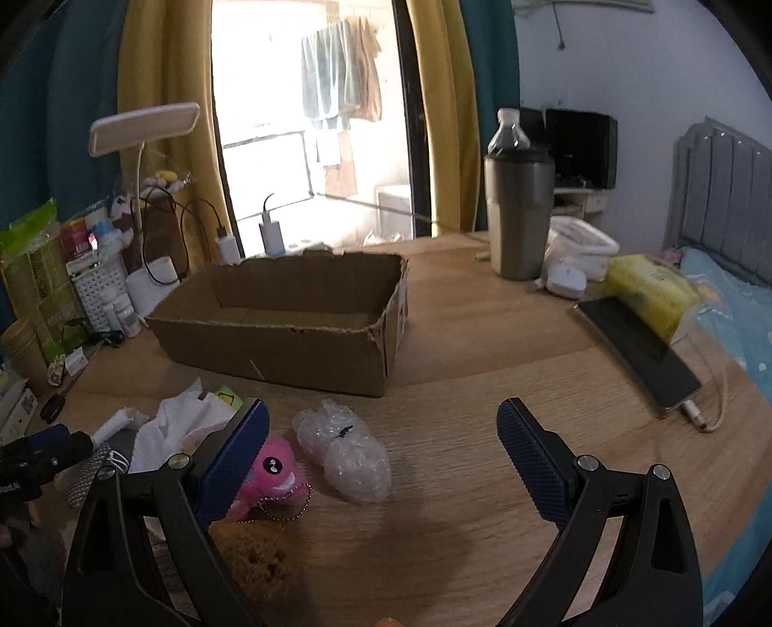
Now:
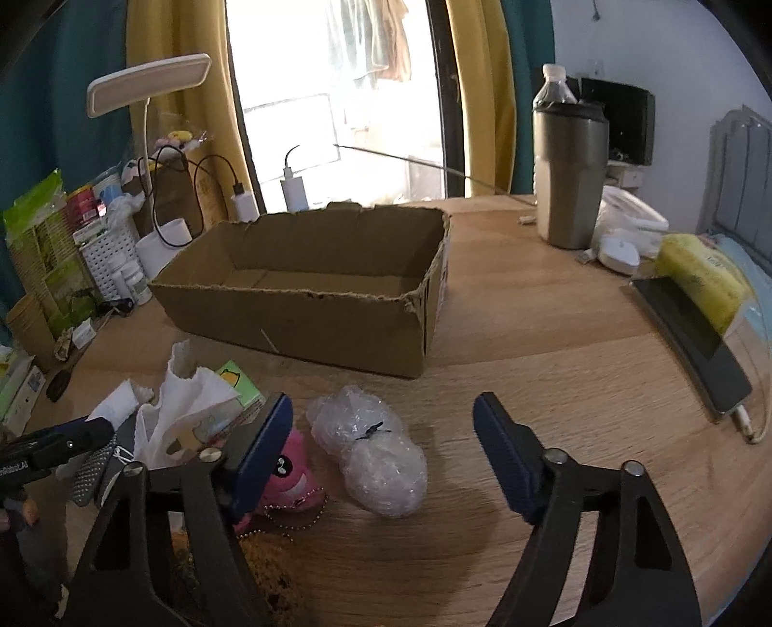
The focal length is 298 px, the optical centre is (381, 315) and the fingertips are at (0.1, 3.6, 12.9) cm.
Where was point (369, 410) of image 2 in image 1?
[342, 417]
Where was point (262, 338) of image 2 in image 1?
[251, 367]
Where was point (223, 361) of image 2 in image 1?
[217, 386]
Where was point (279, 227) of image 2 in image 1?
[260, 271]
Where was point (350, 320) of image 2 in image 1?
[324, 349]
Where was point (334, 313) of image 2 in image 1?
[311, 345]
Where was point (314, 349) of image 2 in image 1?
[295, 375]
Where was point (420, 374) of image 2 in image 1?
[384, 393]
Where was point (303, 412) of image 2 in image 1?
[289, 425]
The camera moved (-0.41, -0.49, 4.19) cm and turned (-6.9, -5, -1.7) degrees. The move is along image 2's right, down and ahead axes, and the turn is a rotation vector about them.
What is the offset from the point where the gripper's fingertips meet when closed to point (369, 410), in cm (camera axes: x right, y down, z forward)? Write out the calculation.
Match in image 1: (342, 417)
Lens distortion: small
Without the rotation = (342, 417) rotated by (6.9, 5, 1.7) degrees = (367, 377)
Shift in y = 377 - 410 = -33 px
Pixels from centre = 377 - 315 = 62 px
Depth = (focal length * move down - pixels from centre * move ahead) / shift = (298 * (-0.49) - 62 * 4.19) / (-33) = (-146.02 - 259.78) / (-33) = -405.8 / (-33) = 12.3 cm
Right of the camera ~ -0.5 cm
Down from the camera ~ 4.1 cm
From the fingertips = (right, down, depth) - fingertips = (-0.5, 4.1, 12.3) - (0.1, 3.6, 12.9) = (-0.6, 0.5, -0.6) cm
Is that point where the fingertips would close? yes
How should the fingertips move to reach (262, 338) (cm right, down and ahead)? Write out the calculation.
Match in image 1: (251, 367)
Lens distortion: too large to triangulate
Depth ~ 20.7 cm
Right of the camera ~ -8.7 cm
Down from the camera ~ 1.7 cm
From the fingertips = (right, down, depth) - fingertips = (-8.7, 1.7, 20.7) - (0.1, 3.6, 12.9) = (-8.8, -1.9, 7.8) cm
Is that point where the fingertips would close? no
